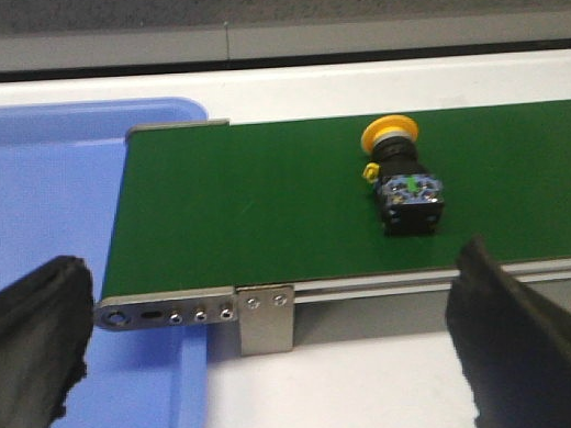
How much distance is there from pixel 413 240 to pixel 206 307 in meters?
0.13

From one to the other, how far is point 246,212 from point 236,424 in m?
0.13

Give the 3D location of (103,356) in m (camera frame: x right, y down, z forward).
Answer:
(-0.118, 0.091, 0.358)

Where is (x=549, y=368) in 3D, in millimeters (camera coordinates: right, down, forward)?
(38, 22, 80)

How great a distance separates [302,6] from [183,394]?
387mm

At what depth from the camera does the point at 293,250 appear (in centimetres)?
33.0

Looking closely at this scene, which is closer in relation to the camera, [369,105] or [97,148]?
[97,148]

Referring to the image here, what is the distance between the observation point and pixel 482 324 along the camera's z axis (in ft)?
0.33

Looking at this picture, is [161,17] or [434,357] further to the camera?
[161,17]

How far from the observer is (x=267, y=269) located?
1.054 ft

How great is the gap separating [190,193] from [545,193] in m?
0.24

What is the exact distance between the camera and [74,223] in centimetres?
43.3

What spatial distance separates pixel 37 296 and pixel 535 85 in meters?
0.58

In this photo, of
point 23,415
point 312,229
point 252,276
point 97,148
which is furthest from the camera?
point 97,148

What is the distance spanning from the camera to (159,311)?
31.1 centimetres

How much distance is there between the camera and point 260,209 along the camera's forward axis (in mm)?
354

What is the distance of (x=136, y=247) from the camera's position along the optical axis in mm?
332

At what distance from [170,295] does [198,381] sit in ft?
0.18

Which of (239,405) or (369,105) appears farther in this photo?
(369,105)

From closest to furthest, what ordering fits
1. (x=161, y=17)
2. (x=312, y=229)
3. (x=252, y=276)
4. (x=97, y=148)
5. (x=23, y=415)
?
(x=23, y=415) < (x=252, y=276) < (x=312, y=229) < (x=97, y=148) < (x=161, y=17)

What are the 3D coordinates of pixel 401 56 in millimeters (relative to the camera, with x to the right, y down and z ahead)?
(129, -175, 590)

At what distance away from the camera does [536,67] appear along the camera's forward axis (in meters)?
0.58

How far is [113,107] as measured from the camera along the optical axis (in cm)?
48.4
